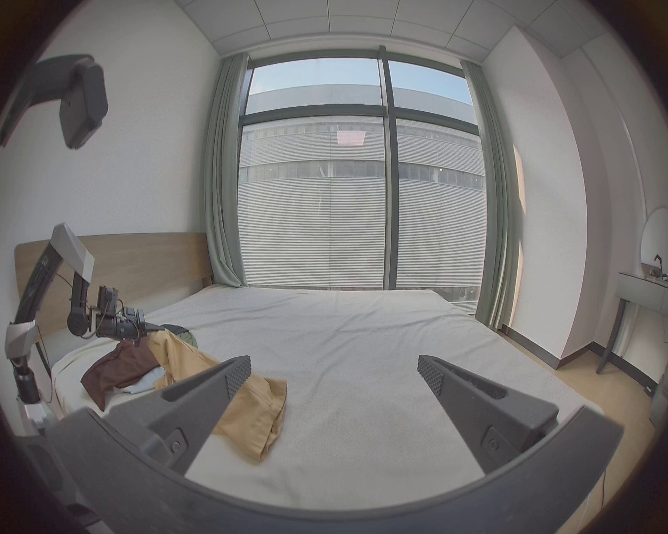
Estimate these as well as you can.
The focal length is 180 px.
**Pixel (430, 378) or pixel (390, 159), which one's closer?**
pixel (430, 378)

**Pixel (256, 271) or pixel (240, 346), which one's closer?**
pixel (240, 346)

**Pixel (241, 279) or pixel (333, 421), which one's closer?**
pixel (333, 421)

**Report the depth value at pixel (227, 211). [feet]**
approximately 4.4 ft

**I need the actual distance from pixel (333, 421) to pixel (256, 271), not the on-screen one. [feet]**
approximately 4.8 ft

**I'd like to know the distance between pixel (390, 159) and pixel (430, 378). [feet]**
approximately 5.3 ft

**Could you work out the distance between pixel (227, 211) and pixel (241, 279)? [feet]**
approximately 2.0 ft

